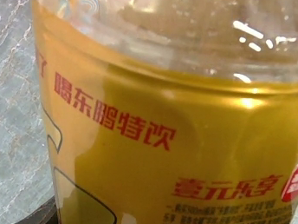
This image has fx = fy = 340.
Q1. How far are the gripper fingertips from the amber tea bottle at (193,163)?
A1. 9.1 centimetres

